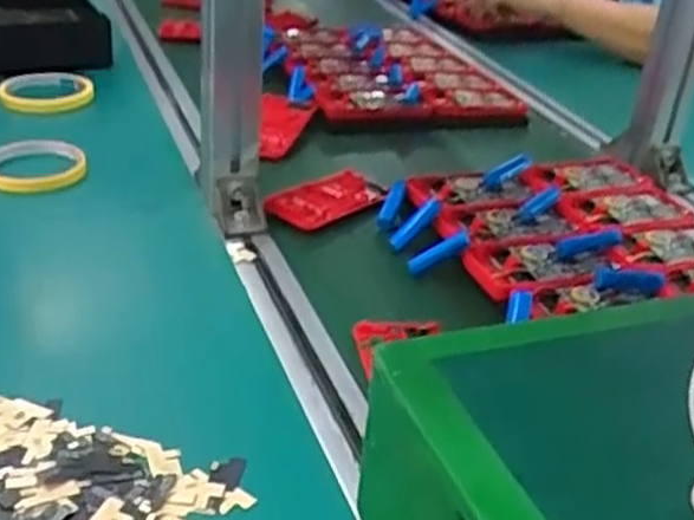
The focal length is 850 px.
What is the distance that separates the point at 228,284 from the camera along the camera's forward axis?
2.955 feet

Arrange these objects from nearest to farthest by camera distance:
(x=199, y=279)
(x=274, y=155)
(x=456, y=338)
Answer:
1. (x=456, y=338)
2. (x=274, y=155)
3. (x=199, y=279)

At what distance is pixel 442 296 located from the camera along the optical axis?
0.632 meters

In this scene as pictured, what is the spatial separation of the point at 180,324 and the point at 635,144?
1.740 feet

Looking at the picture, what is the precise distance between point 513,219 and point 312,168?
21.0 centimetres

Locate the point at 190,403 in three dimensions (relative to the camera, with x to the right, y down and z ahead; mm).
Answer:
(-195, 180, 1072)

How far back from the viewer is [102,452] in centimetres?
45.9

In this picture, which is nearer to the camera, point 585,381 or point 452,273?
point 585,381

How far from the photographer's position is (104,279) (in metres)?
0.920

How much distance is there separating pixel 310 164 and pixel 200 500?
0.425m

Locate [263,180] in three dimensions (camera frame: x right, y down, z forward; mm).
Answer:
(-75, -72, 767)

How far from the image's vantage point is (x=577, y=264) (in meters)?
0.643

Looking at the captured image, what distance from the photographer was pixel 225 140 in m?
0.668

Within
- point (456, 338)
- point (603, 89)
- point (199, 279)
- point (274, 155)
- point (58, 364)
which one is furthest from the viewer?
point (603, 89)

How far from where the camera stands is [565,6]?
1.223m

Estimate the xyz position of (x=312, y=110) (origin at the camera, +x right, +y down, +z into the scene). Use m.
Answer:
(-0.034, -0.150, 0.857)

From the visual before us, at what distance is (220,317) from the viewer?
0.948 meters

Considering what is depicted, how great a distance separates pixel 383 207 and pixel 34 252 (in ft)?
1.277

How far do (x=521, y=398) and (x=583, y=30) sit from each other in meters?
1.018

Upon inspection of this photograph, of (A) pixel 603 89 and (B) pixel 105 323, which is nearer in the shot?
(B) pixel 105 323

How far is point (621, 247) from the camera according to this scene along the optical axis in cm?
67.0

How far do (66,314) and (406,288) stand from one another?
49.2 centimetres
